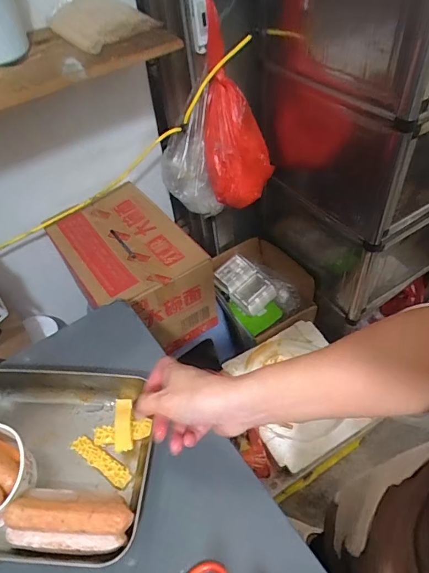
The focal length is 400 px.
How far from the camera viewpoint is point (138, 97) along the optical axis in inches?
36.64

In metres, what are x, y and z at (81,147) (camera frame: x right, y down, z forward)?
(-0.343, -0.360, 1.038)

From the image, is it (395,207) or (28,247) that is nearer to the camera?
(395,207)

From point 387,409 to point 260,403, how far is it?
10.9 centimetres

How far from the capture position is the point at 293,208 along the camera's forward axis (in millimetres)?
1115

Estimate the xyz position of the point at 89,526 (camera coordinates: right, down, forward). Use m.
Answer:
(-0.123, 0.235, 0.394)

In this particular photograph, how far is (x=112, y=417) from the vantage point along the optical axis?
0.513 meters

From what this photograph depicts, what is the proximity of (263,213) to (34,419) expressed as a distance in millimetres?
814

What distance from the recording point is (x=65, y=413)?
0.522 metres

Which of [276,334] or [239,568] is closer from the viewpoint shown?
[239,568]

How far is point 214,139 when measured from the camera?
861 millimetres

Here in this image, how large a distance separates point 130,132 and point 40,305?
52.5cm

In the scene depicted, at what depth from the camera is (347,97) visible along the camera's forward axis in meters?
0.748

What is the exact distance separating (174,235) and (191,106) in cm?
28.6

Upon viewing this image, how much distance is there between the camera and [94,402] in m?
0.521

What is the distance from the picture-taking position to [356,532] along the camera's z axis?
45.6 centimetres

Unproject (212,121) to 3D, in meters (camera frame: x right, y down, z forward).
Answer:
(-0.004, -0.352, 0.860)

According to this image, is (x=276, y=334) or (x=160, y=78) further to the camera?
(x=276, y=334)

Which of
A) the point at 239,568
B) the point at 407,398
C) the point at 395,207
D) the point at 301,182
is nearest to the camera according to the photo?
the point at 407,398

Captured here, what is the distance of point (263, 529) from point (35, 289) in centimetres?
86.9

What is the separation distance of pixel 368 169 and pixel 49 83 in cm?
82.9

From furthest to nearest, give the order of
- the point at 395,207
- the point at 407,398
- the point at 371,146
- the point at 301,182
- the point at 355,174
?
the point at 301,182, the point at 355,174, the point at 371,146, the point at 395,207, the point at 407,398

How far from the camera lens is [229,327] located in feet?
3.547
